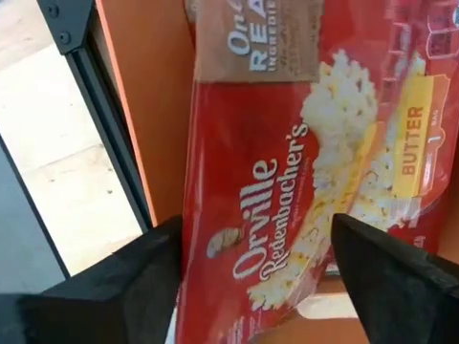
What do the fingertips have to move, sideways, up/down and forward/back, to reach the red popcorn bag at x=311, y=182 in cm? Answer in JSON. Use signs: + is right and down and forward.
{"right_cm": 2.0, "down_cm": -1.0, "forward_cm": 2.0}
